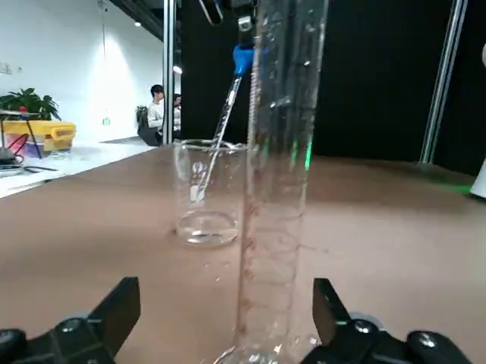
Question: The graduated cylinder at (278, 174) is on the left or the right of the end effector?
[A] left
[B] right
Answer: B

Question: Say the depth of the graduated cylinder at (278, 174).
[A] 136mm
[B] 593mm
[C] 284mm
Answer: A

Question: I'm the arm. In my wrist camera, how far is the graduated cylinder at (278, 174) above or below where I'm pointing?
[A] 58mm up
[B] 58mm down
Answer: A

